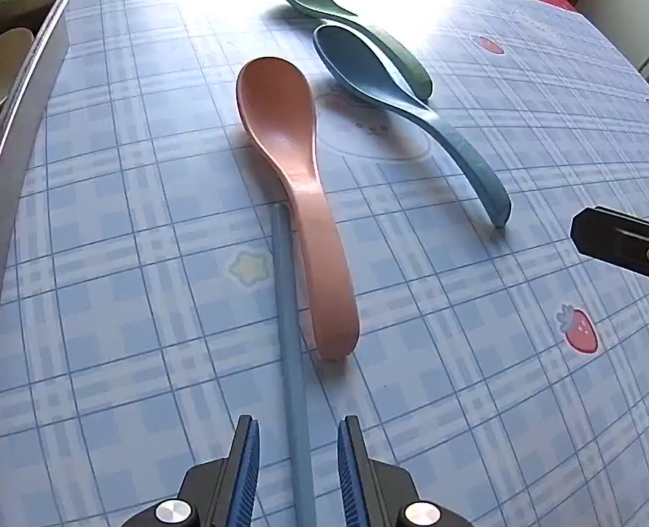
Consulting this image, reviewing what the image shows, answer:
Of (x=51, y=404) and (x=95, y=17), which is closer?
(x=51, y=404)

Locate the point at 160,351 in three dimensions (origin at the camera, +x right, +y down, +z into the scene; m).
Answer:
(-0.058, 0.030, 0.149)

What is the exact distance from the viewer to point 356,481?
84 mm

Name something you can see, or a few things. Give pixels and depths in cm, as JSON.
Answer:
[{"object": "table", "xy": [555, 280], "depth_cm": 21.5}, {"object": "blue spoon", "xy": [394, 98], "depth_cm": 23.2}, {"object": "green spoon", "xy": [336, 11], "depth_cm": 27.1}, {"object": "blue chopstick", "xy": [300, 412], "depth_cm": 14.9}, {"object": "pink spoon", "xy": [300, 178], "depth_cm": 18.0}, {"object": "steel tray", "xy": [1, 237], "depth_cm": 13.9}]

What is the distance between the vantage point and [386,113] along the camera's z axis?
24.2cm

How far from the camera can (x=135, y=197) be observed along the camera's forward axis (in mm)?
177

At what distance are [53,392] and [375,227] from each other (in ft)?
0.483

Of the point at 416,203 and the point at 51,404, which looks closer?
the point at 51,404

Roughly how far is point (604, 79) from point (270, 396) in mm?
473

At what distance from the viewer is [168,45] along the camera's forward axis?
23.3cm

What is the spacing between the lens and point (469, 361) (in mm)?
178

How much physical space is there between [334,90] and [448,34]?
150 millimetres

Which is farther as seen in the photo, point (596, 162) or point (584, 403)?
point (596, 162)

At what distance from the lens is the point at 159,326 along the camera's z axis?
153mm

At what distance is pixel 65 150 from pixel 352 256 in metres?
0.141

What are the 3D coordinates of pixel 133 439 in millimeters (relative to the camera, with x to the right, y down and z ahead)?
(-64, 58, 131)

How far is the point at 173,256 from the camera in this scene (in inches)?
6.62

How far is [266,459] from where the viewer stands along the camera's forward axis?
0.458 ft
